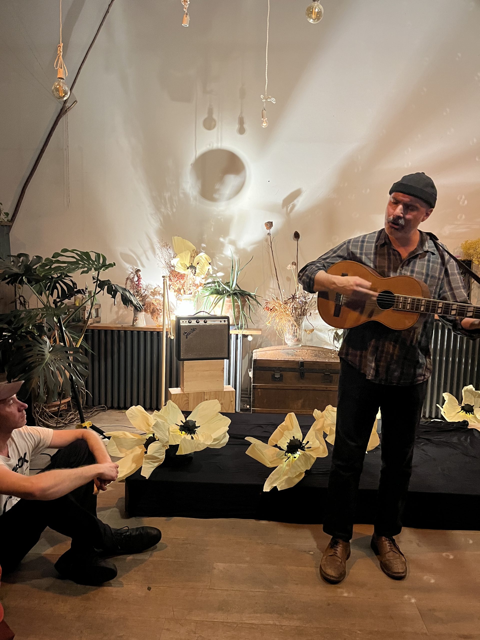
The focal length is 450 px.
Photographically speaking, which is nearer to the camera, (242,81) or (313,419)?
(313,419)

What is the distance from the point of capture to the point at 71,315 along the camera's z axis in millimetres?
3113

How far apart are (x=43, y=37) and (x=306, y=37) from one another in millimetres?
2312

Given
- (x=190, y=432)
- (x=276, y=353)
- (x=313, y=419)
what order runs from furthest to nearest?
1. (x=276, y=353)
2. (x=313, y=419)
3. (x=190, y=432)

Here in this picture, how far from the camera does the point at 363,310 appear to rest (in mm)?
1653

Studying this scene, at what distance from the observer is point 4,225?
3.82 meters

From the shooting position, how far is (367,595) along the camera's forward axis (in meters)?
1.66

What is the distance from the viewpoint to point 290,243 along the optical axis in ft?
13.4

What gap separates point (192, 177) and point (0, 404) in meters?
2.96

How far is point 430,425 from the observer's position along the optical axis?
9.47 ft

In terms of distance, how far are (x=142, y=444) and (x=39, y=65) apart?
359 cm

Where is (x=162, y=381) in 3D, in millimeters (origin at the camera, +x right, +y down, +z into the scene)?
(-571, 456, 3316)

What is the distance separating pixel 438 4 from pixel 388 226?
3.42 m

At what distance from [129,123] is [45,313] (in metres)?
2.19

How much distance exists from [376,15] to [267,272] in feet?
7.82

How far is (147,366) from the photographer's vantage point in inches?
158

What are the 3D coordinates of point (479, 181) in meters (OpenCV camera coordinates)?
(2.12, -1.23, 3.97)

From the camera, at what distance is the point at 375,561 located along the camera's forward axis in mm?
1855

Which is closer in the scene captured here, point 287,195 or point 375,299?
point 375,299

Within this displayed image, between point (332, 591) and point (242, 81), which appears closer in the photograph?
point (332, 591)

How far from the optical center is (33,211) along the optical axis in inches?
161

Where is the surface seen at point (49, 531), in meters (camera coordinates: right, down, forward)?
(-0.88, 0.97, 2.06)

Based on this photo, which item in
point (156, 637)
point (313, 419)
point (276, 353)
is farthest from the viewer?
point (276, 353)
